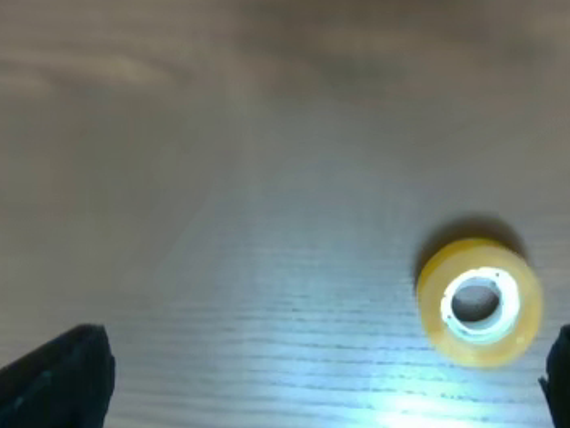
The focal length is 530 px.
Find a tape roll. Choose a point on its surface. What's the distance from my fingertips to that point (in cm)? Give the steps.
Where the fingertips would meet: at (316, 356), depth ≈ 9.5 cm
Tape roll: at (473, 264), depth ≈ 23.3 cm
Forward = object depth − fingertip depth = 23.3 − 9.5 = 13.8 cm
Right of the fingertips ≈ 6.9 cm
Down from the fingertips ≈ 0.8 cm
Straight-line distance = √(forward² + right² + down²) = √(13.8² + 6.9² + 0.8²) = 15.4 cm
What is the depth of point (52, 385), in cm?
7.9
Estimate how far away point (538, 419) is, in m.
0.255
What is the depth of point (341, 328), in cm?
25.8
